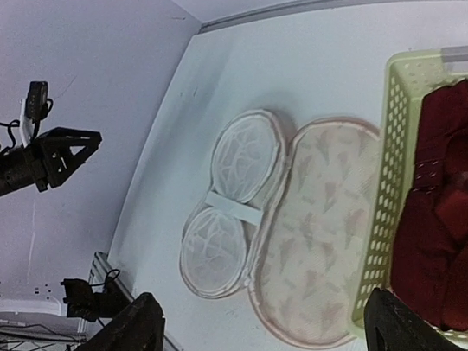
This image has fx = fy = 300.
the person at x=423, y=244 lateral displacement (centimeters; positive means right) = No person in this image
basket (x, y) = x=387, y=213
